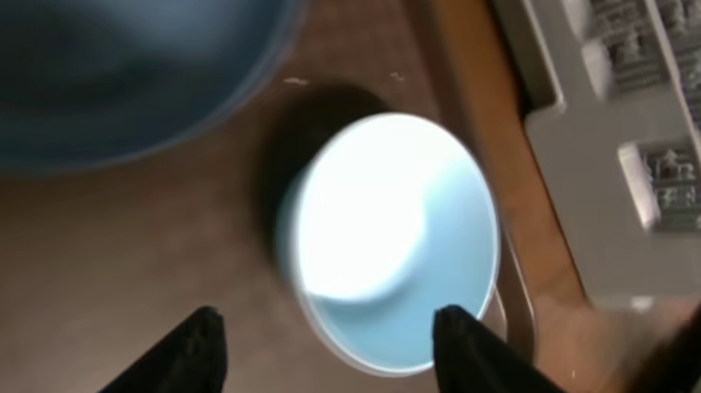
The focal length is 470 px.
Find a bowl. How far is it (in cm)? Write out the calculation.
Pixel: (390, 237)
Endpoints: (312, 323), (473, 158)
Apparent size = √((473 - 312)² + (323 - 158)²) = 231 px
Actual size ≈ 11.8 cm
Distance from the camera = focal length × actual size / apparent size = 470 × 11.8 / 231 = 24.0 cm
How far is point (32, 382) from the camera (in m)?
0.179
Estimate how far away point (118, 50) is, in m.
0.206
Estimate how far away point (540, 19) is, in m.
0.304
